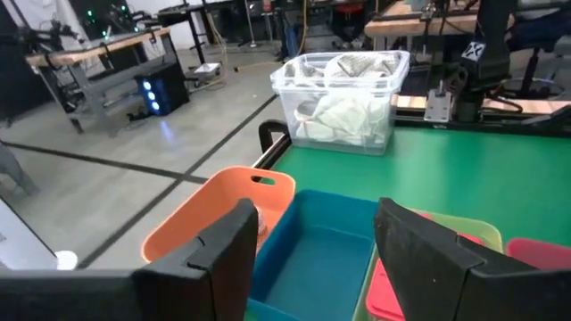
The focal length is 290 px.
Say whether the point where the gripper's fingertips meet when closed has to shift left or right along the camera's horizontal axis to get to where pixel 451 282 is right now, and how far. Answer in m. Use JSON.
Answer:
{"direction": "right", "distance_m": 0.025}

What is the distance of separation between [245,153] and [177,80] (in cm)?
220.7

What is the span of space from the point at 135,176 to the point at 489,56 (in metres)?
2.719

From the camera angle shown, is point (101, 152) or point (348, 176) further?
point (101, 152)

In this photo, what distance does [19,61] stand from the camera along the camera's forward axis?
13.818 ft

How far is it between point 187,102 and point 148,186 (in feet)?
7.017

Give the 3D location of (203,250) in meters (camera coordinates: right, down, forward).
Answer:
(-0.019, 0.020, 0.067)

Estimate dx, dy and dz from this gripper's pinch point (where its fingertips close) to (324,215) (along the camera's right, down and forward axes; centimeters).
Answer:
(4.8, 6.4, 35.5)

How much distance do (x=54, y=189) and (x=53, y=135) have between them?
1.679 m

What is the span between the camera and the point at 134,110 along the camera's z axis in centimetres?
416.7

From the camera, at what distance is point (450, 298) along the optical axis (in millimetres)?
63

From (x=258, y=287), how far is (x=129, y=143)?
338.9 centimetres

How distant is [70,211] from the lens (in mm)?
2302

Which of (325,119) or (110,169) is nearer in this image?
(325,119)

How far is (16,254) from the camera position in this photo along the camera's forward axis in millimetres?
1401

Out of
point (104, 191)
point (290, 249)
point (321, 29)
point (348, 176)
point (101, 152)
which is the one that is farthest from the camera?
point (321, 29)

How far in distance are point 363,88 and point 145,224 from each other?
6.229 feet

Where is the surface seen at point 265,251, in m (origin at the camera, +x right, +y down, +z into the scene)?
(-0.030, 0.115, 0.376)

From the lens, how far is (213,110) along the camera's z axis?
3685 millimetres

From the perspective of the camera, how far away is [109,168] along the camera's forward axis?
2.791 m

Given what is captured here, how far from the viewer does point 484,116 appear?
0.722m

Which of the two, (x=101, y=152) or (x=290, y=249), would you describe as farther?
(x=101, y=152)

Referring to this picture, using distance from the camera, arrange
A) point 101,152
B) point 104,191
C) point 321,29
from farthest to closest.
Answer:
point 321,29 > point 101,152 > point 104,191

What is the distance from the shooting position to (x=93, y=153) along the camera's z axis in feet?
10.362

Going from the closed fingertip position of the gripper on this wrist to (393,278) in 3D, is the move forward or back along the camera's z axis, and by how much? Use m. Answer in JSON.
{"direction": "back", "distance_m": 0.021}

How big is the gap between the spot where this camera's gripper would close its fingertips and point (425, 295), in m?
0.047

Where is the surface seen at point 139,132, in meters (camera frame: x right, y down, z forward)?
(-1.792, -0.377, 3.474)
